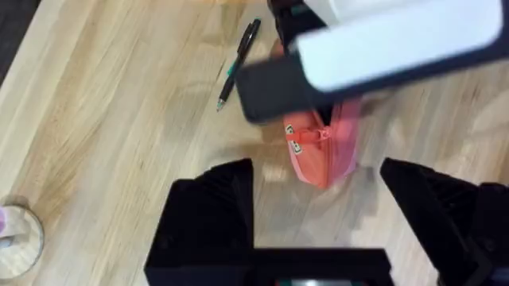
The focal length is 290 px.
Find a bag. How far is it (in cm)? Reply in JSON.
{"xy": [322, 142], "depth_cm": 31.5}
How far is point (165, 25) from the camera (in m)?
0.435
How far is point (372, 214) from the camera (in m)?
0.380
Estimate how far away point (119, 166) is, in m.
0.417
